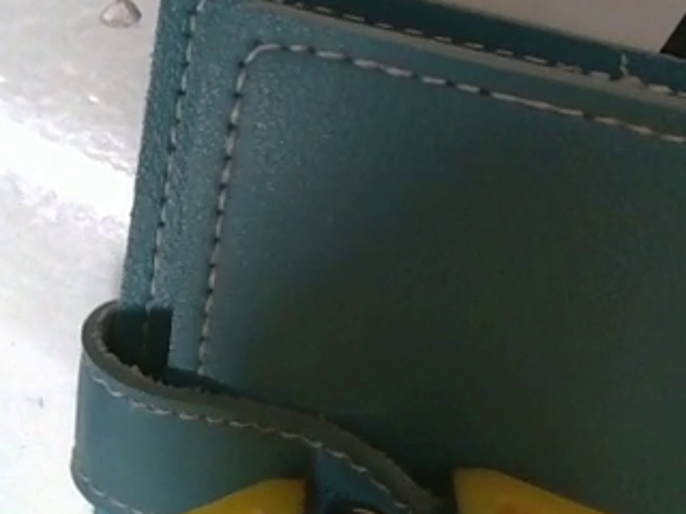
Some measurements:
Looking at this photo, what's the depth of the point at (x=642, y=234)? -> 7.4 cm.
What is the distance between the camera and the point at (x=95, y=219)? -> 9.6 cm.
Work out how far the point at (x=648, y=380) is from the camera's viewpoint. -> 8.0 cm.
How far into the scene is the point at (x=597, y=33), counting from the camera? -> 8.1 cm.
Distance of the point at (x=644, y=497) from camera < 20 cm? -> Yes.
Quick one: depth of the point at (x=346, y=487)? -> 8.4 cm.
How far is the point at (x=393, y=172) from where the picture was taken? -> 7.4 cm.
